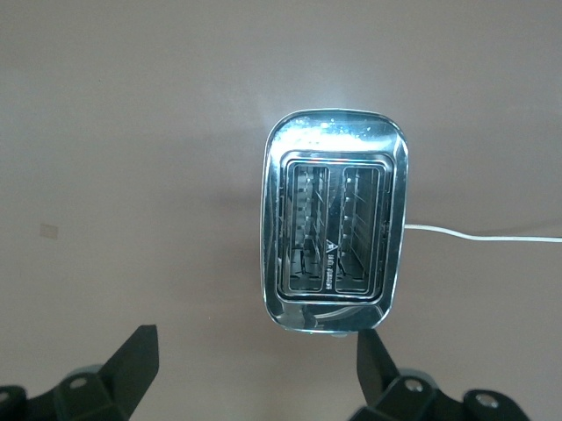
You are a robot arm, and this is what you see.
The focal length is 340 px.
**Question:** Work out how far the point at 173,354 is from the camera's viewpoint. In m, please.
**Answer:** 0.600 m

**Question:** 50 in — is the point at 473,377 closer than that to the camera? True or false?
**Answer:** True

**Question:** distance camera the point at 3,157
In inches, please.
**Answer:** 21.3 in

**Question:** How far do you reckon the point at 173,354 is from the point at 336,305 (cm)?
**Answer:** 36.6 cm

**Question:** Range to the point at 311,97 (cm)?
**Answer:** 51.7 cm

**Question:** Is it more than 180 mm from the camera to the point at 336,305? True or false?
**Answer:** True

